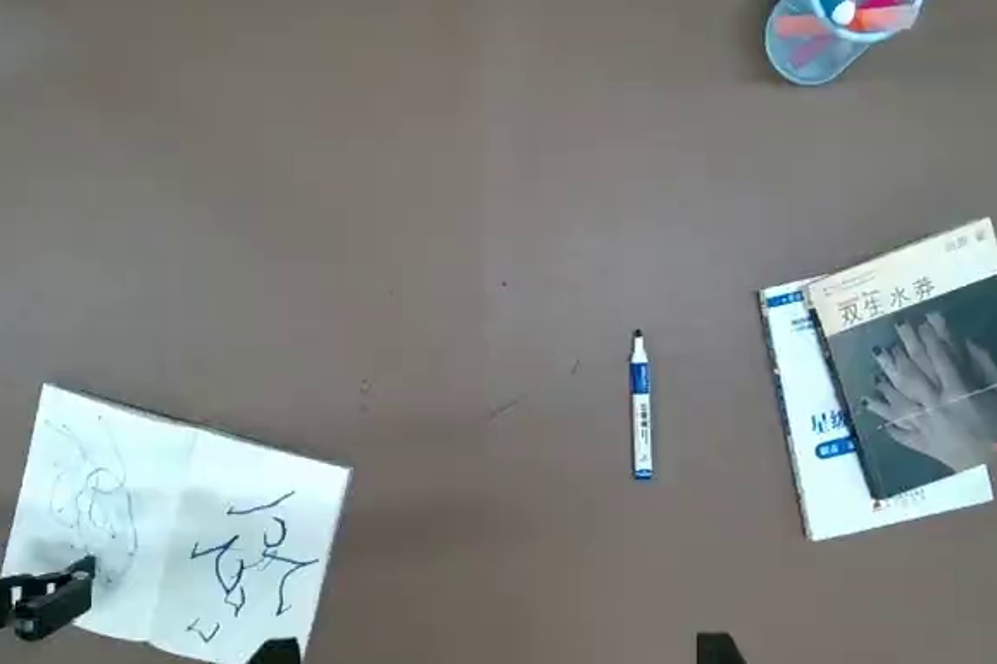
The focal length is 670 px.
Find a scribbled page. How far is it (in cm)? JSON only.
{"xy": [257, 514], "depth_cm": 60.9}
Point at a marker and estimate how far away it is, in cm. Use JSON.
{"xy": [640, 368], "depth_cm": 60.4}
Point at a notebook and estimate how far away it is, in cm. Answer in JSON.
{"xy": [207, 526], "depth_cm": 60.9}
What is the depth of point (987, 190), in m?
0.599
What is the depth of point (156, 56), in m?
0.584
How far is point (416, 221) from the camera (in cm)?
59.9
